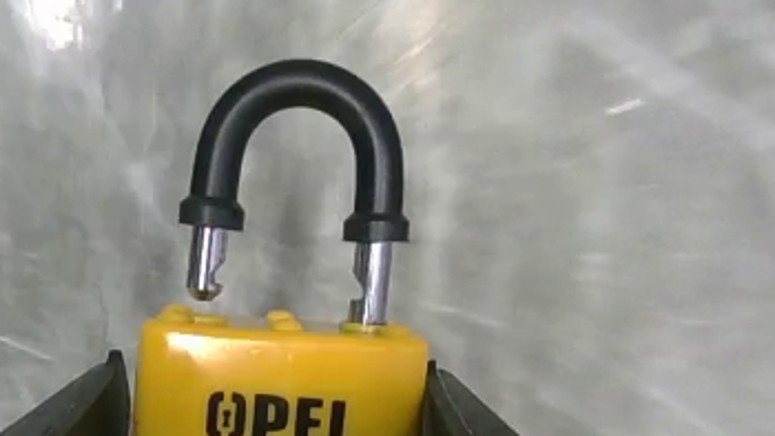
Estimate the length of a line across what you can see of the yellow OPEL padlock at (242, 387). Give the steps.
Physical size ≈ 4.3 cm
Edge pixels: (136, 387), (424, 387)
Size in the image = 424 − 136 = 288 px
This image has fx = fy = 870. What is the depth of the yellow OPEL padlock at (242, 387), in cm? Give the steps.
Distance from the camera = focal length × physical size / size in the image = 870 × 4.3 / 288 = 13.0 cm
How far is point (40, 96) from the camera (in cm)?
20.5
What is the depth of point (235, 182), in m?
0.141
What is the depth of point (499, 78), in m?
0.208
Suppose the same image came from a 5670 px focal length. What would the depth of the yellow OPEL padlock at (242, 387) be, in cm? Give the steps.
Distance from the camera = focal length × physical size / size in the image = 5670 × 4.3 / 288 = 84.7 cm
